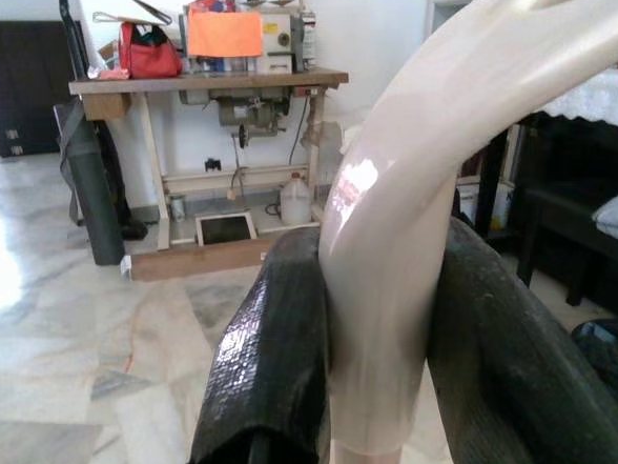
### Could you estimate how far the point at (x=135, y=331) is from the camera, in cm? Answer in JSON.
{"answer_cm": 125.3}

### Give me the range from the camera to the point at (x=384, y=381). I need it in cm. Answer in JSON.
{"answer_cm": 8.2}

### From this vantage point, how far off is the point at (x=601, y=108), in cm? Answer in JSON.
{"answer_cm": 102.9}

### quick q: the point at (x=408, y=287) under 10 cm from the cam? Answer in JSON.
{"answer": true}

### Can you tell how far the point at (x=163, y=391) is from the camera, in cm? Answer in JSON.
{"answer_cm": 104.7}

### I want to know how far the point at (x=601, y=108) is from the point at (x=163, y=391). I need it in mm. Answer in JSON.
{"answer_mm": 1274}

